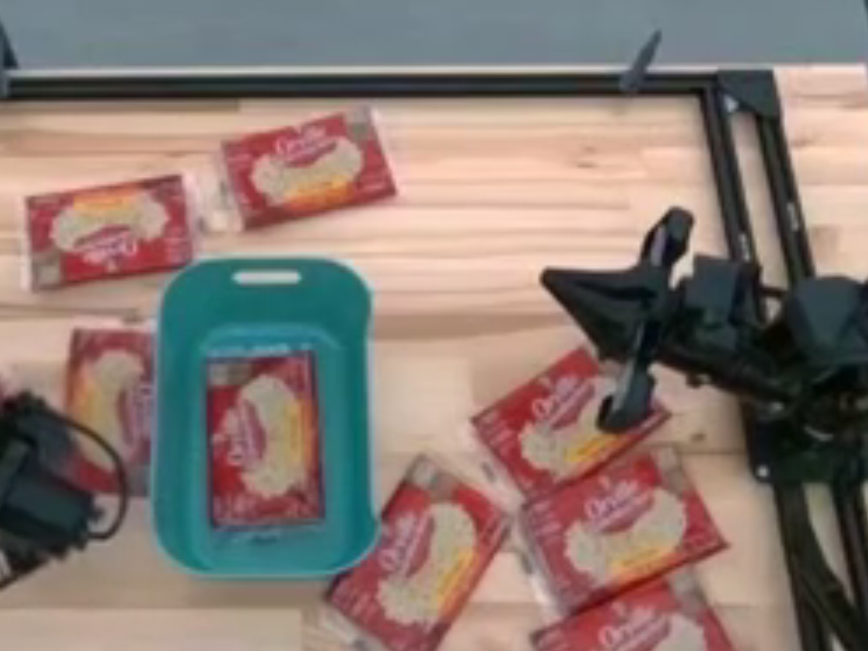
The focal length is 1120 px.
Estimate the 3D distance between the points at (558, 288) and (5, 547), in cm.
49.2
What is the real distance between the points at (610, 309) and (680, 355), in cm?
6.1
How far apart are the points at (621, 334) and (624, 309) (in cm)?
1.9
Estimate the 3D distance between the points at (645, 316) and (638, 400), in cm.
8.6
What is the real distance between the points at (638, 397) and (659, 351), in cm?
6.0
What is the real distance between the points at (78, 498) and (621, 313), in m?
0.42
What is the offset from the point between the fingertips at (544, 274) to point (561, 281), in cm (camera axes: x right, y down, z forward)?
1.1, 0.5, -0.9
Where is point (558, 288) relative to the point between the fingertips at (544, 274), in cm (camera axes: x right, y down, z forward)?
0.9, 1.0, -0.7
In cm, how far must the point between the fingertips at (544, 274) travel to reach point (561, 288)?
1.8
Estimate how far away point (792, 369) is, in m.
0.79
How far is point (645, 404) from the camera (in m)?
0.78
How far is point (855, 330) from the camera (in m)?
0.75
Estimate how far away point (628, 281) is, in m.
0.83
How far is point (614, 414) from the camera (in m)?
0.79
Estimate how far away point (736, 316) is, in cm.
82.5
